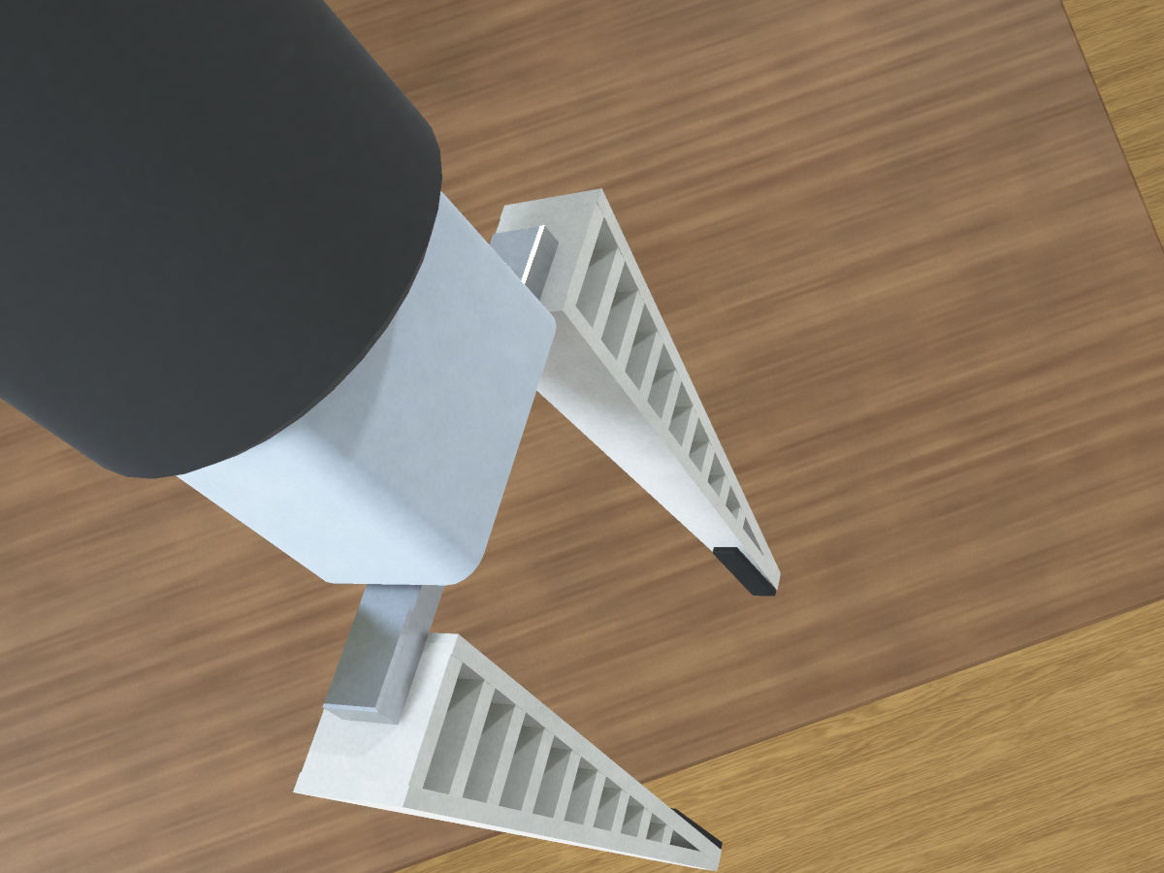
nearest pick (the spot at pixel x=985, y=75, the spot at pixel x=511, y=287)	the spot at pixel x=511, y=287
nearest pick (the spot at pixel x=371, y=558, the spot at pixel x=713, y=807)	the spot at pixel x=371, y=558
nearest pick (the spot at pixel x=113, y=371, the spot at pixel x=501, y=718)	the spot at pixel x=113, y=371
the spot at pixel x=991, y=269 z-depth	61.9 cm
